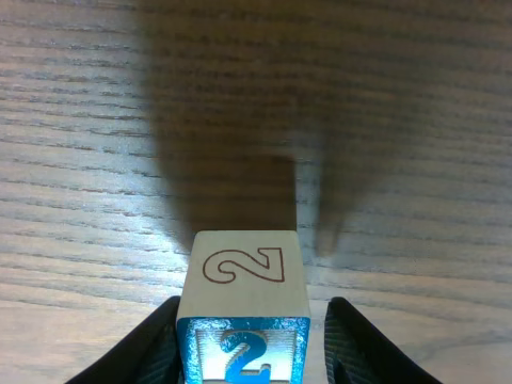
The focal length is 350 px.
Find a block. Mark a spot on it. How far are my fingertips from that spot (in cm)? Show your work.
Where the fingertips would meet: pixel (250, 314), depth ~ 9.5 cm
Block: pixel (243, 319), depth ~ 7.4 cm
Ahead = object depth - fingertip depth = 7.4 - 9.5 = -2.1 cm
Right of the fingertips ~ -0.1 cm
Down from the fingertips ~ -0.6 cm
Distance = sqrt(ahead**2 + right**2 + down**2) = sqrt((-2.1)**2 + (-0.1)**2 + (-0.6)**2) = 2.2 cm
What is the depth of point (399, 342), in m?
0.13
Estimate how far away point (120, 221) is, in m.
0.10
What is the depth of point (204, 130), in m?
0.09
